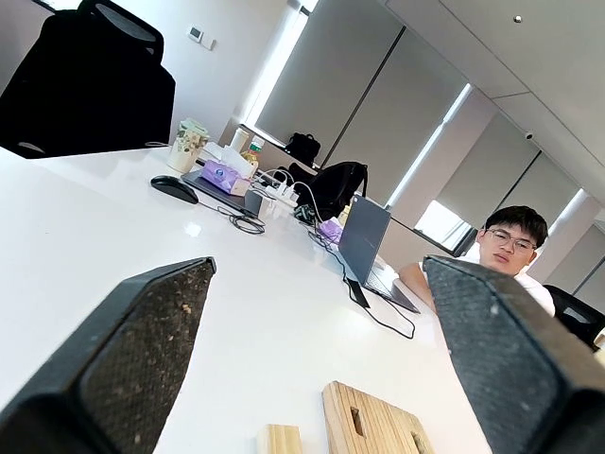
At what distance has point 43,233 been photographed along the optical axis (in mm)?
325

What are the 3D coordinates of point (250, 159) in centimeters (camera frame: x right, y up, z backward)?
(-20.8, 29.3, -96.5)

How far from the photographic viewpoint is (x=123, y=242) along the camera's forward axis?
39.5 cm

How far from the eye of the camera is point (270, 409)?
0.288 meters

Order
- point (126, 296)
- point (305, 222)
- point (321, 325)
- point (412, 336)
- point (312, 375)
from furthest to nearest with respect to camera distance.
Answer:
point (305, 222)
point (412, 336)
point (321, 325)
point (312, 375)
point (126, 296)

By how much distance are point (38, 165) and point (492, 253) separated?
1.229m

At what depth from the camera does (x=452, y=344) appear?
3.16 inches

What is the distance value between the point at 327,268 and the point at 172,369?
0.775m

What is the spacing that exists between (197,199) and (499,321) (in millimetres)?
714

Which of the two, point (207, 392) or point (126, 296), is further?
point (207, 392)

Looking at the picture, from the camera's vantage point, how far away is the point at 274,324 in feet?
1.389

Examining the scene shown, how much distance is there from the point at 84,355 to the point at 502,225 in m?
1.200

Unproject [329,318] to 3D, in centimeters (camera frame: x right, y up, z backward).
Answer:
(3.2, -13.9, -55.0)

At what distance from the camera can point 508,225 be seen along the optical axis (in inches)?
39.42

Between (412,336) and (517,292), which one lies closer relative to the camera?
(517,292)

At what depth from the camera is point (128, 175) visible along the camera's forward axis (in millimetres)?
616

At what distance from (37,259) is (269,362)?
0.869 ft

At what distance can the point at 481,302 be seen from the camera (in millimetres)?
68

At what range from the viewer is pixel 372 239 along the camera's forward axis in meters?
0.864

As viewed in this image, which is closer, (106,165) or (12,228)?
(12,228)

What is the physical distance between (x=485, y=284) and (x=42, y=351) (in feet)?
0.967

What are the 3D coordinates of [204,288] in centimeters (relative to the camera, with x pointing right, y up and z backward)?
(-3.4, -1.3, -9.1)

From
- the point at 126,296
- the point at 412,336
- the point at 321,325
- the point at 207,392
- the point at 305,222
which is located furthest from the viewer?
the point at 305,222
